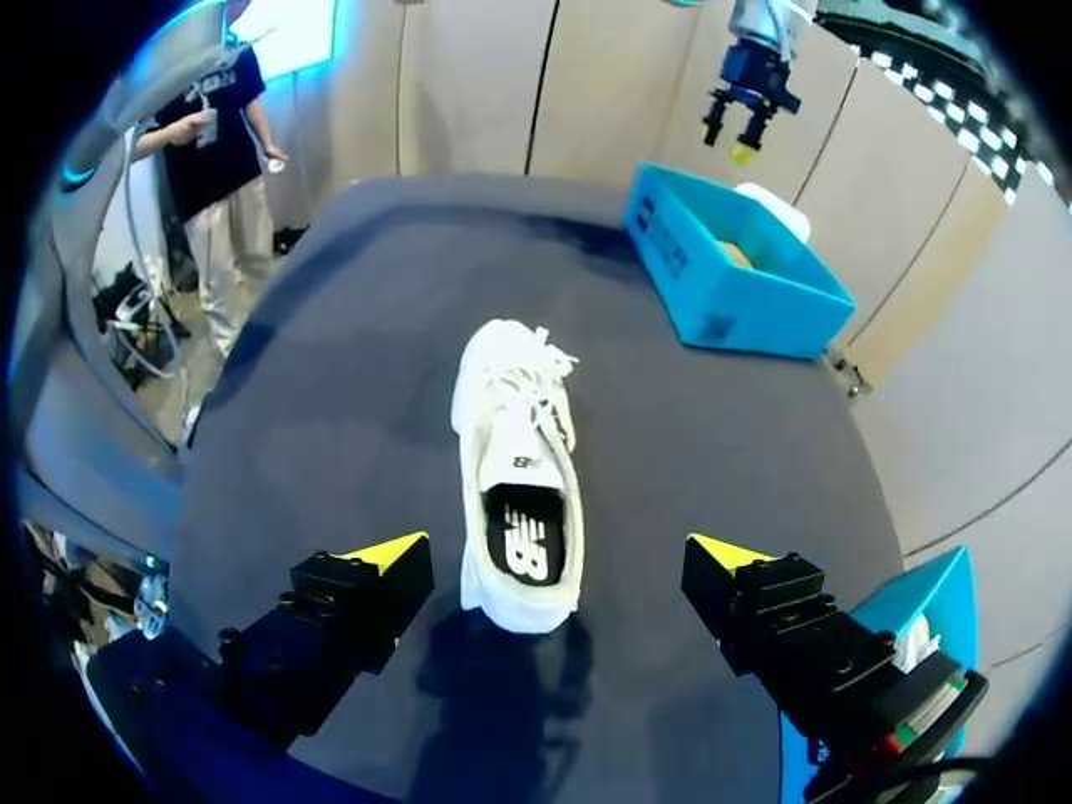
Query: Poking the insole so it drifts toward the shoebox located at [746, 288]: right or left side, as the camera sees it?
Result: left
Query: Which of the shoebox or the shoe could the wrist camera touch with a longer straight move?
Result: the shoebox
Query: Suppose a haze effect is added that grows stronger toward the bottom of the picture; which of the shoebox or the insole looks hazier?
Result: the insole
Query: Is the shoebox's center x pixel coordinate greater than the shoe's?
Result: yes
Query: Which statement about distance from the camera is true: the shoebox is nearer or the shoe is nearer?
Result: the shoe is nearer
